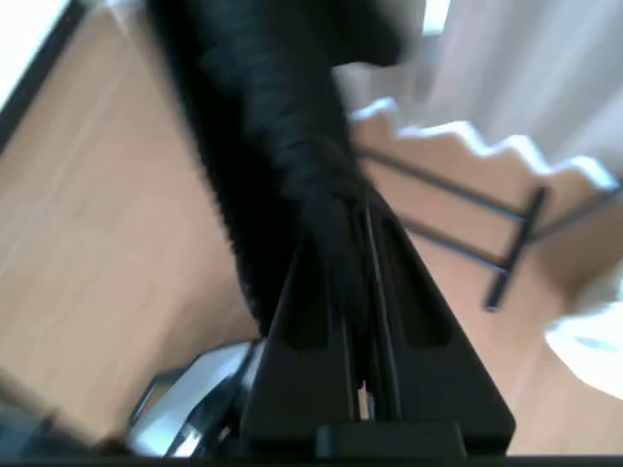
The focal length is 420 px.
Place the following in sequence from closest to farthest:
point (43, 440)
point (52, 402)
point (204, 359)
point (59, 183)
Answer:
point (43, 440), point (204, 359), point (52, 402), point (59, 183)

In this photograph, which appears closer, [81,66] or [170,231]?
[170,231]

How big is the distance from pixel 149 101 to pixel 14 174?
0.57 meters

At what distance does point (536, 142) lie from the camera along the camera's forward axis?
120.5 centimetres

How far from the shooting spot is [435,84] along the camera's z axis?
1.08 meters

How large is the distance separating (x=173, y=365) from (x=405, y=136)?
1037 mm

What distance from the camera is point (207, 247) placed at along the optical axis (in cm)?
139.9

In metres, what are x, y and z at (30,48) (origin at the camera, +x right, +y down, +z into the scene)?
(-1.023, -0.675, 1.543)

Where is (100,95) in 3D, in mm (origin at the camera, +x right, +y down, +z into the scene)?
(-795, -523, 1602)

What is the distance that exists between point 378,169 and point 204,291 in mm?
682

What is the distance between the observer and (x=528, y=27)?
0.79 metres

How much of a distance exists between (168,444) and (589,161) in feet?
4.51

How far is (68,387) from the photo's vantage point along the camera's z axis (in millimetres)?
1349

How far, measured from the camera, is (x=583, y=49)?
85.3cm

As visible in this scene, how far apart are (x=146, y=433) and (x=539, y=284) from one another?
112.7 cm

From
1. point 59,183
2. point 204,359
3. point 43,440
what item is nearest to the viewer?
point 43,440

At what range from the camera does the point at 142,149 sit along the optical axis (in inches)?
59.82

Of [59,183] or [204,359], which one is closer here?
[204,359]

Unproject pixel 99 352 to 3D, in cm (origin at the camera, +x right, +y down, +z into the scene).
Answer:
(-68.0, 38.2, 136.6)

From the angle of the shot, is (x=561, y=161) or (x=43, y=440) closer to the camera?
(x=43, y=440)

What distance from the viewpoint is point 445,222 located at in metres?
1.29

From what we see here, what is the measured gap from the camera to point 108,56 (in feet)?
5.39

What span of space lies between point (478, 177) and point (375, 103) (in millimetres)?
405
